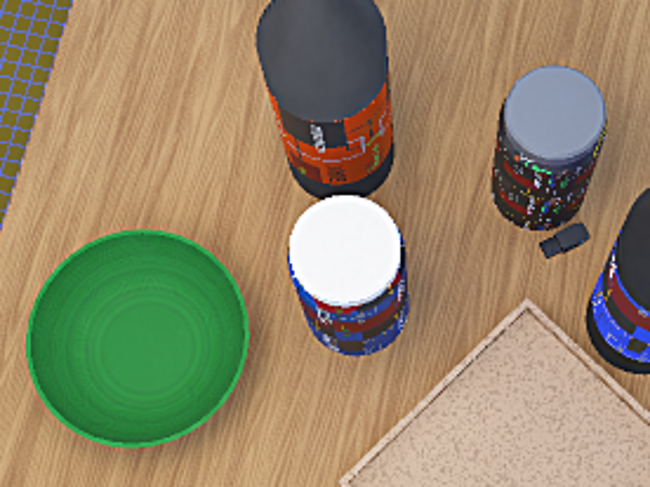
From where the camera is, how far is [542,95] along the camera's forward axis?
82.0 centimetres

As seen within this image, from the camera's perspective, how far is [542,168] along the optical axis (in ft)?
2.706

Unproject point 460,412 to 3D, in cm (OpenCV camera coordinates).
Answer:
(9.1, 11.4, 90.5)

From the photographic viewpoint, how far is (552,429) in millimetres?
897

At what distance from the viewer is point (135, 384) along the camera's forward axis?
92.7cm

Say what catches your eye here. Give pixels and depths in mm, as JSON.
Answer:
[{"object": "tray", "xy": [519, 476], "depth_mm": 890}, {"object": "jar", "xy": [547, 147], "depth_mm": 810}, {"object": "bottle", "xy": [326, 67], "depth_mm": 763}]

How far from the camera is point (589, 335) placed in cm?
91.2

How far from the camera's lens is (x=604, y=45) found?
979 millimetres

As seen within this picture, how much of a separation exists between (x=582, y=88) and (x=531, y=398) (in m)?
0.216

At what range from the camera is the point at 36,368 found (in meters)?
0.902

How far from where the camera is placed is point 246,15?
1006mm

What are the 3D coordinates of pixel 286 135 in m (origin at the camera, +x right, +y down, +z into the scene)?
(-0.025, -0.069, 0.871)
